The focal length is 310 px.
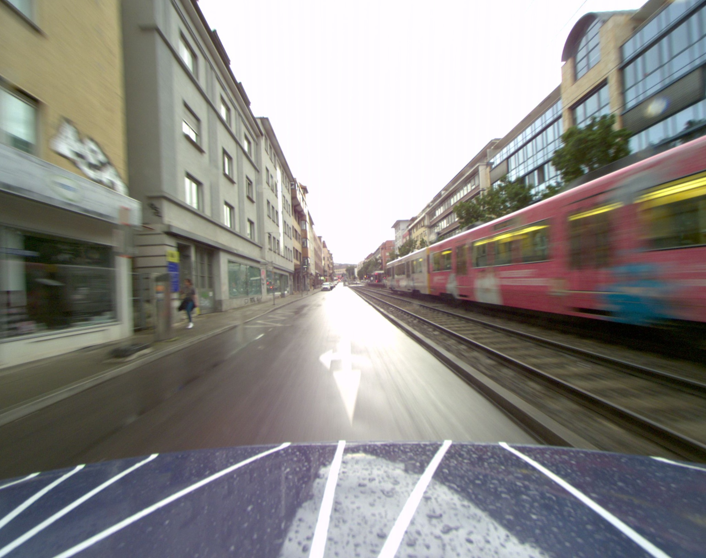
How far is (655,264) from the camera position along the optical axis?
557 cm

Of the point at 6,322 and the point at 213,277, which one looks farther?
the point at 213,277

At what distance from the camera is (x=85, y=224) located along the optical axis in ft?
24.4

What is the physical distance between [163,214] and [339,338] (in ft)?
25.4

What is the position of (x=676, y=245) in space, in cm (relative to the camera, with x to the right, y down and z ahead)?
(510, -53, 516)

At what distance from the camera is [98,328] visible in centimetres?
801

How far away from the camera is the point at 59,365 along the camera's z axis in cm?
621

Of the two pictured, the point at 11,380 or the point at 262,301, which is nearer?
the point at 11,380

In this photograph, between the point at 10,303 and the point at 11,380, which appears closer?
the point at 11,380

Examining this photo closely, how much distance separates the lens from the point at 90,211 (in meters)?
6.79

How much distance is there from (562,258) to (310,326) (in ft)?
26.9

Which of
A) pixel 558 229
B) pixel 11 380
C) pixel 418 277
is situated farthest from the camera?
pixel 418 277

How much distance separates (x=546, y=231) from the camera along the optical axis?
38.4ft

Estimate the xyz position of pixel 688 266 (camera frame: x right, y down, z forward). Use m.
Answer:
(5.11, -0.19, 4.98)

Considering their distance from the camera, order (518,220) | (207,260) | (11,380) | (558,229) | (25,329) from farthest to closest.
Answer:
(207,260) > (558,229) > (518,220) > (25,329) > (11,380)

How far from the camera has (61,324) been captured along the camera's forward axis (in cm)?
823

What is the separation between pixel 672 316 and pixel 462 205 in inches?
1447

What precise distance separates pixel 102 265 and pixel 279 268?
71.9 feet

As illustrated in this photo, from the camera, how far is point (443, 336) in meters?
8.84

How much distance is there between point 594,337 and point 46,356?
12.0 meters

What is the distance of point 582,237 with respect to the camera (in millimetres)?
7087

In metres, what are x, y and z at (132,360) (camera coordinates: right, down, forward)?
(-4.34, 1.60, 5.96)

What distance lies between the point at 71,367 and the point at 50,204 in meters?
3.20
